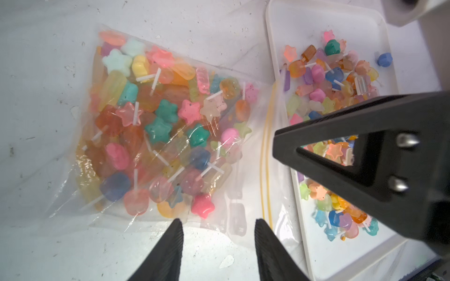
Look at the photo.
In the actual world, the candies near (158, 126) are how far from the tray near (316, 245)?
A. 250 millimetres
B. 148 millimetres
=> A
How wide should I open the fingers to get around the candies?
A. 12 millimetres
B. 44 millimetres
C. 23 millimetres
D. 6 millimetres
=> C
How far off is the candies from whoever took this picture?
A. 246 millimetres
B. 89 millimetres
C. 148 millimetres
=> C
